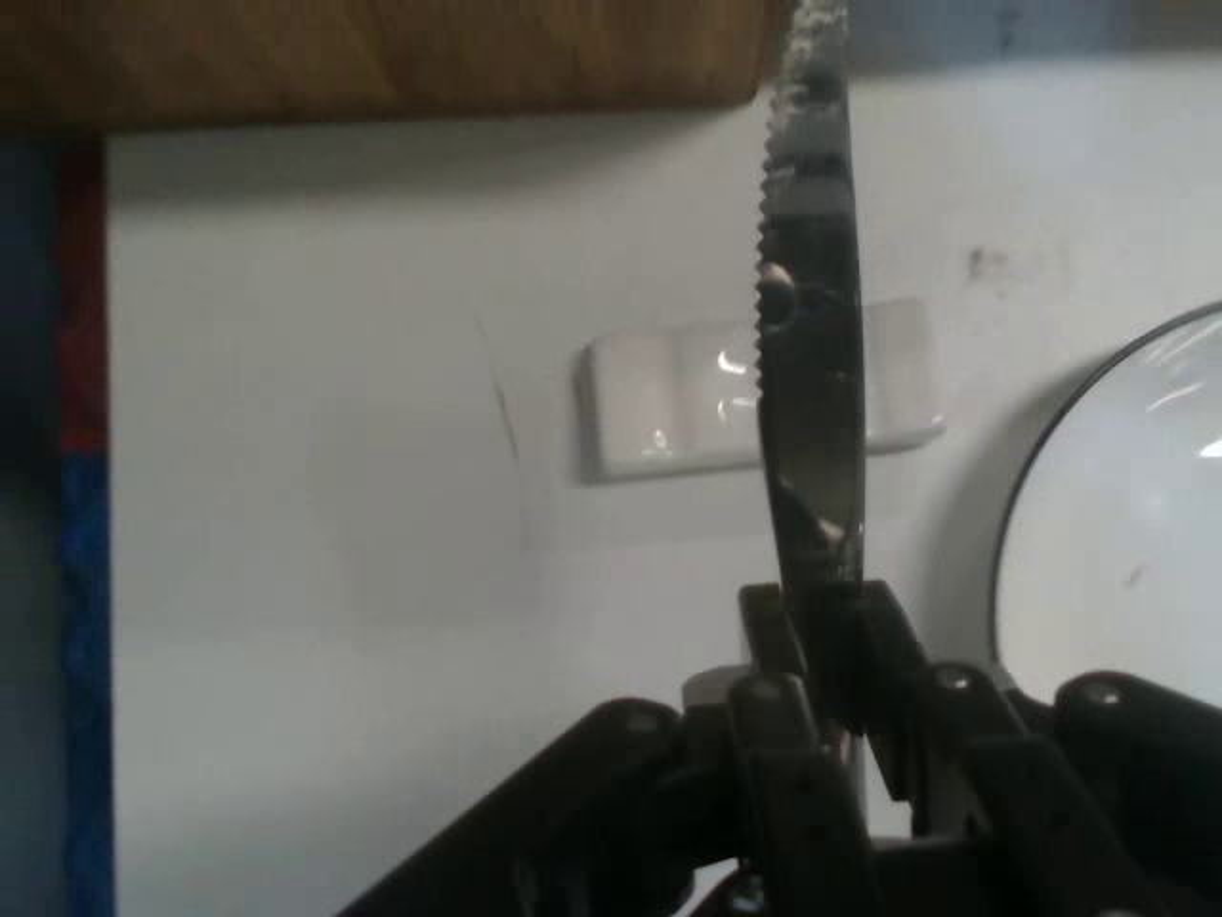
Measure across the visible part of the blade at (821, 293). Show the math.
Real size ~ 1.5 cm
Endpoints: (759, 295), (859, 292)
Size in the image = sqrt((859 - 759)**2 + (295 - 292)**2) = 100 px
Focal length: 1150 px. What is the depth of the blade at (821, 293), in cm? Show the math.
Depth = focal length * real size / size in the image = 1150 * 1.5 / 100 = 17.2 cm
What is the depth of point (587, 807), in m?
0.12
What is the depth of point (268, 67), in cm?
34.1
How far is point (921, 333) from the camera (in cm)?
34.4
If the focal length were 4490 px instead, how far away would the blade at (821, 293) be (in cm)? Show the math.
Depth = focal length * real size / size in the image = 4490 * 1.5 / 100 = 67.3 cm
